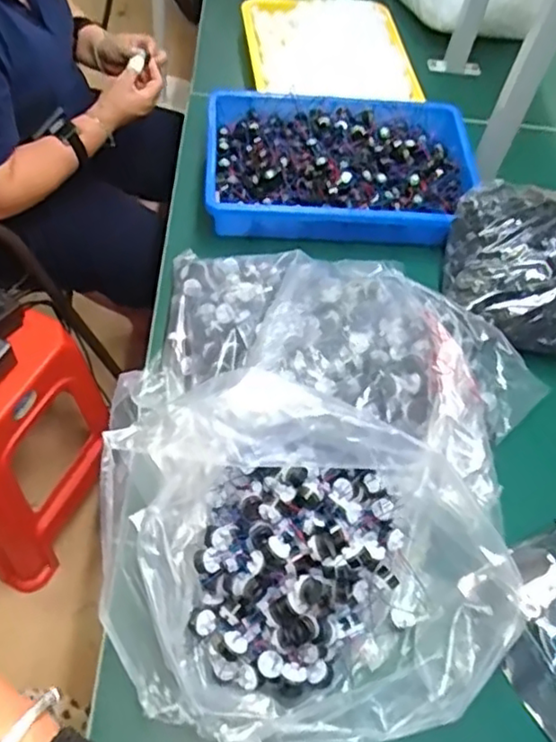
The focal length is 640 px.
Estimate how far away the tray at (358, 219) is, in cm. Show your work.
Edge pixels: (205, 163), (479, 176)
Actual size ≈ 38.4 cm
Apparent size = sqrt((479 - 205)^2 + (176 - 163)^2) = 274 px
Distance from the camera = focal length * actual size / apparent size = 640 * 38.4 / 274 = 89.7 cm
